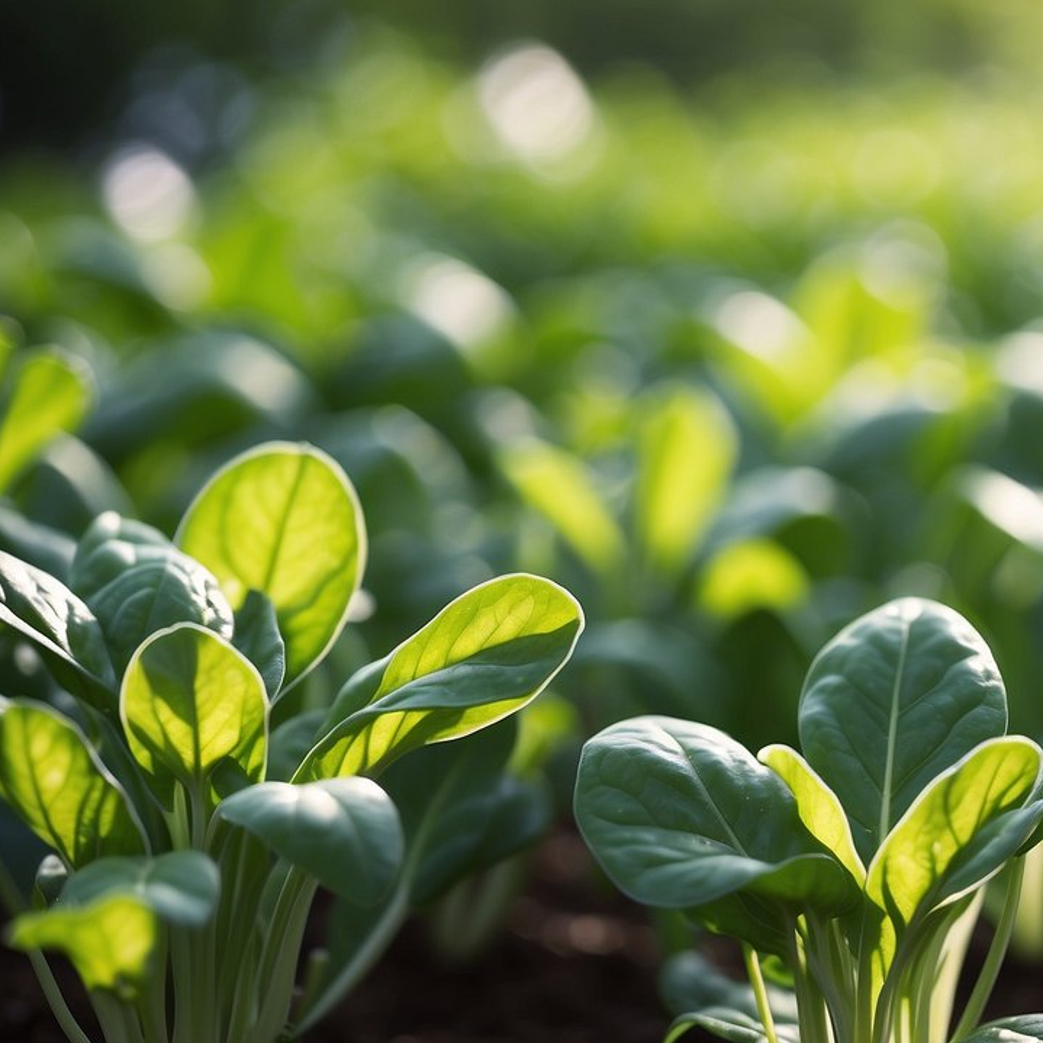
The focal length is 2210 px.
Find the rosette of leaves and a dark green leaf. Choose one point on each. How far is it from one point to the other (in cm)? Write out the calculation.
Rosette of leaves: pixel (865, 878), depth ≈ 57.2 cm
Dark green leaf: pixel (898, 711), depth ≈ 59.7 cm
Gap in the image plane ≈ 4.3 cm
Depth gap = 59.7 - 57.2 = 2.5 cm
Total distance = sqrt(gap in the image plane^2 + depth gap^2) = sqrt(4.3^2 + 2.5^2) = 5.0 cm
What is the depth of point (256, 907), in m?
0.584
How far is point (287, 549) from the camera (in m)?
0.630
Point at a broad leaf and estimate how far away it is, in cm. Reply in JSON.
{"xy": [453, 676], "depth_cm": 56.8}
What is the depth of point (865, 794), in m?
0.594
